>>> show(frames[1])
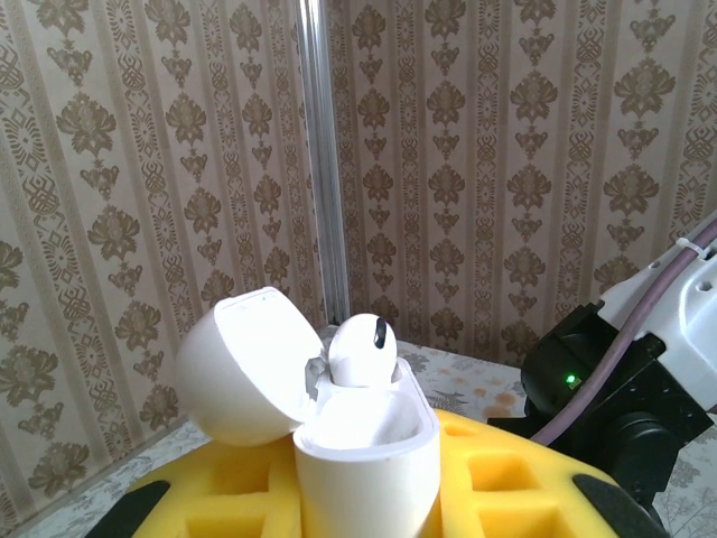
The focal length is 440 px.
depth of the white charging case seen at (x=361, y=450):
5.4 cm
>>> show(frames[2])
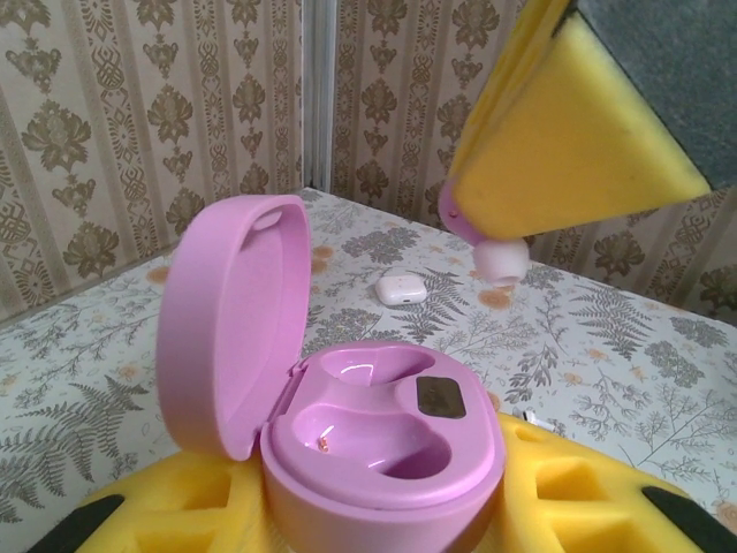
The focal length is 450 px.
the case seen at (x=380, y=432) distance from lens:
7.6 cm
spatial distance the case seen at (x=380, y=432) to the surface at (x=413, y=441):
0.6 cm
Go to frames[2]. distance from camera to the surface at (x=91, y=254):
54.5 cm
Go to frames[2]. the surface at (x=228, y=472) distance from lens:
6.6 cm
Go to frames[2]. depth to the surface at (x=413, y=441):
7.4 cm
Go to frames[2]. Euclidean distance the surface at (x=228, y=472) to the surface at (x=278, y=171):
77.2 cm
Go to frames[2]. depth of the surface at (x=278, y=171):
79.3 cm
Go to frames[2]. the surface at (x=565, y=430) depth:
39.9 cm
